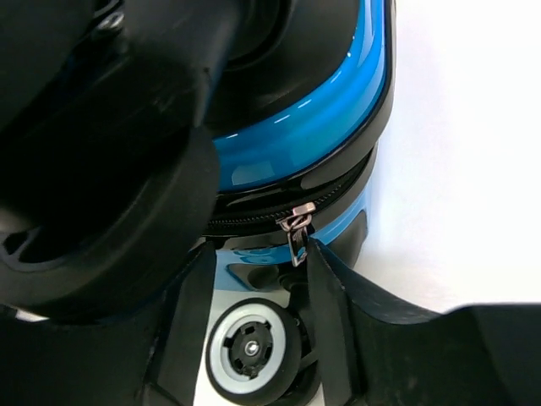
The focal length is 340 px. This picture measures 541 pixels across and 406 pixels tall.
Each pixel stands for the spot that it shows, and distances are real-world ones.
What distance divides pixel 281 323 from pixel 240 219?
0.07 m

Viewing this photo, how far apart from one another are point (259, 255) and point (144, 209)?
0.332 feet

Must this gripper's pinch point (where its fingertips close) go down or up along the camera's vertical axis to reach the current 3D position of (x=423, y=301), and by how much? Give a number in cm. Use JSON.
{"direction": "down", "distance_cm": 4.0}

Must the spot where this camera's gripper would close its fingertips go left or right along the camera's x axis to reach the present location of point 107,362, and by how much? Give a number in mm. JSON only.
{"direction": "left", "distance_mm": 22}

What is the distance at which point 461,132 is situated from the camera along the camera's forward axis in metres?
0.27

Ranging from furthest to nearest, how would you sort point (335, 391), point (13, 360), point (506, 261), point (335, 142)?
point (506, 261) → point (335, 142) → point (335, 391) → point (13, 360)

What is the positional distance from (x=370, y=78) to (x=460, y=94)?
220 mm

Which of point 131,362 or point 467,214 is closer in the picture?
point 131,362

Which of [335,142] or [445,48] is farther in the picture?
[445,48]

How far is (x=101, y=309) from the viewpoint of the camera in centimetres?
6.7

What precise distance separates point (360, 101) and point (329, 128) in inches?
0.63

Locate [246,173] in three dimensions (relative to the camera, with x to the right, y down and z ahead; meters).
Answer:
(-0.009, -0.011, 0.120)

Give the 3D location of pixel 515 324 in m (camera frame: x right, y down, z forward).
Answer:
(0.024, 0.012, 0.032)

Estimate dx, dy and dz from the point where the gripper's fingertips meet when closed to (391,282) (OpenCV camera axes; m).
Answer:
(0.083, 0.031, 0.066)

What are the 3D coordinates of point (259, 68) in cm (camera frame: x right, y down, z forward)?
(-0.4, -4.2, 10.3)

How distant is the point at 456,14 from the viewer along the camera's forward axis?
0.35m

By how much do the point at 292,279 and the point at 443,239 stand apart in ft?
0.36

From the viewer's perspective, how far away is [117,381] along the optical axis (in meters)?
0.06

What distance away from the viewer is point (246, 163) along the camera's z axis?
0.12m

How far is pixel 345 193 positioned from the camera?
146 millimetres

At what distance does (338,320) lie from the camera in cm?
7.9

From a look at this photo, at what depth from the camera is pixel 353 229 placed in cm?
19.1

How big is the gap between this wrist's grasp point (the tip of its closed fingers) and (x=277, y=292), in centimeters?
7.9

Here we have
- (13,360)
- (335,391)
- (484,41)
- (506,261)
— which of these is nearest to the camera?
(13,360)

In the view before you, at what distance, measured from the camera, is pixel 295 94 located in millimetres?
108

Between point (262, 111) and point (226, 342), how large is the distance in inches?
5.01

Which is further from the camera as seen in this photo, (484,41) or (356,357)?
(484,41)
